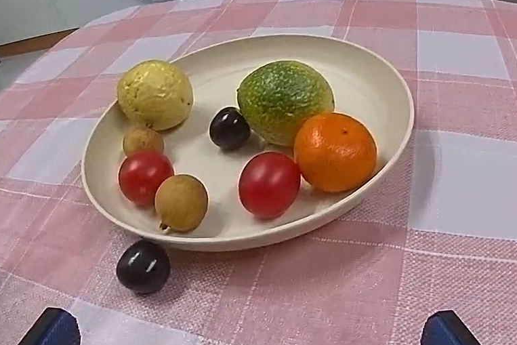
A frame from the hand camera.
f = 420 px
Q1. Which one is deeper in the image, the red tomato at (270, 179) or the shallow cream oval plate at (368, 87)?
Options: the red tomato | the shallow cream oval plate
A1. the shallow cream oval plate

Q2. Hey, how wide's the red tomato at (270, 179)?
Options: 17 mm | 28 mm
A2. 28 mm

